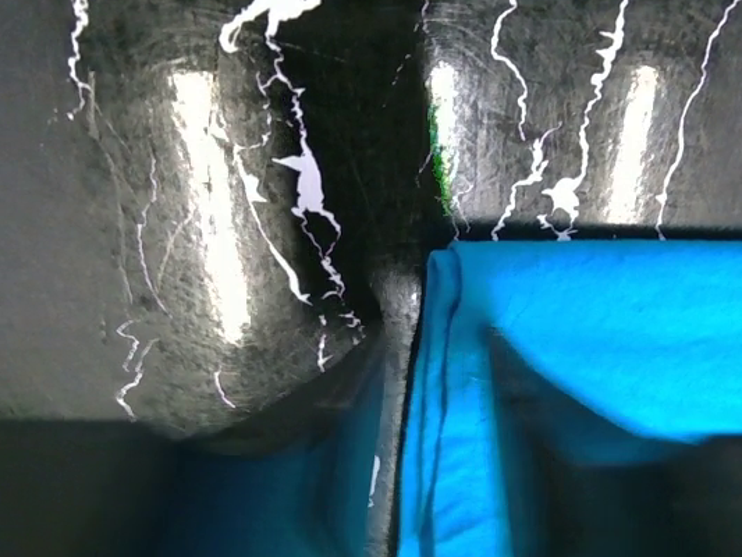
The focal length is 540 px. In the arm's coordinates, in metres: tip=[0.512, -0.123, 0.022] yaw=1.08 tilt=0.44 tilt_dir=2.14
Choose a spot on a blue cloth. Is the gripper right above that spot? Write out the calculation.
Blue cloth: at (689, 343)
Where the gripper would land: (435, 334)
Error right in the image ≈ 0.071 m
Error up in the image ≈ -0.004 m
Image right, in the arm's axes = (cos(yaw), sin(yaw)) = (cos(1.08), sin(1.08)) = (0.471, 0.882)
Image up, in the arm's axes = (-sin(yaw), cos(yaw)) = (-0.882, 0.471)
Move = error right × image right + error up × image up = 0.071 × (0.471, 0.882) + (-0.004) × (-0.882, 0.471) = (0.037, 0.061) m
Target = tip + move = (0.512, -0.123) + (0.037, 0.061) = (0.549, -0.062) m
Length of the move = √(0.037² + 0.061²) = 0.071 m
Lined up (within 0.02 m)? 0.071 ≥ 0.02, so no
